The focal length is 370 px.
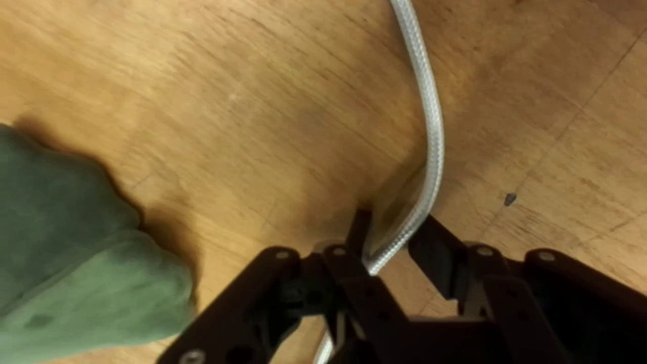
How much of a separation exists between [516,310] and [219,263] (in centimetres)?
12.9

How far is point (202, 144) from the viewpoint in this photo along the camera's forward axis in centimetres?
15.6

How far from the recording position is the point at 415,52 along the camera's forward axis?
141mm

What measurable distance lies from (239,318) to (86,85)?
0.116 m

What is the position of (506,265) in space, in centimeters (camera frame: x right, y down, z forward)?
(5.7, 2.5, 11.6)

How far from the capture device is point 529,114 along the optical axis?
0.154 meters

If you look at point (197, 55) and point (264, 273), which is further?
point (197, 55)

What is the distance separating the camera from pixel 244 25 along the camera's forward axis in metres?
0.140

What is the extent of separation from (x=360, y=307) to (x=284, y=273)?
29mm

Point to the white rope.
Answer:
(434,132)

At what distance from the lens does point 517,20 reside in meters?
0.142

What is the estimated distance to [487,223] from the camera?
0.171m

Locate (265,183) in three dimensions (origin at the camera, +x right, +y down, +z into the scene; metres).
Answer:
(-0.026, 0.000, 0.162)

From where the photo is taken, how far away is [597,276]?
11.3 cm

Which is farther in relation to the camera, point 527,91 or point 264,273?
point 527,91

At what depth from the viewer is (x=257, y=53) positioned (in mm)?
144

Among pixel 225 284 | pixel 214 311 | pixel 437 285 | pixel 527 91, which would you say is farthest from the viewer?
pixel 225 284

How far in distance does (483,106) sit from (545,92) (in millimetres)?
25
